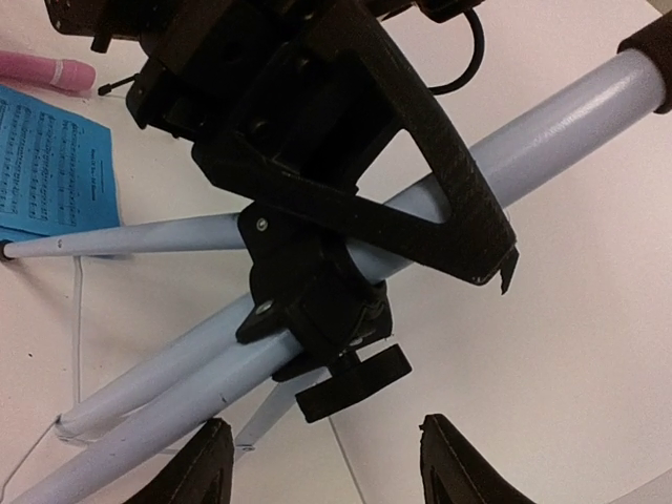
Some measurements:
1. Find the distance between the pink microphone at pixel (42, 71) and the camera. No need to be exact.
~33 centimeters
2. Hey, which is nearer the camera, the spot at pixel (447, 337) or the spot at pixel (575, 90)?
The spot at pixel (575, 90)
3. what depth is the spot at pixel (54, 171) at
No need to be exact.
~33 centimeters
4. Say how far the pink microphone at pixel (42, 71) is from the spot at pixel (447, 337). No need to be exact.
~69 centimeters
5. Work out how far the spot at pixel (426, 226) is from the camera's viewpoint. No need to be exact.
~8 centimeters
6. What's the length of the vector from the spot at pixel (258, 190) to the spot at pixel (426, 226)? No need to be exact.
~4 centimeters
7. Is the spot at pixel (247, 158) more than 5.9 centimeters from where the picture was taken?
Yes
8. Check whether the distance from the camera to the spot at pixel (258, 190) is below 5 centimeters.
No
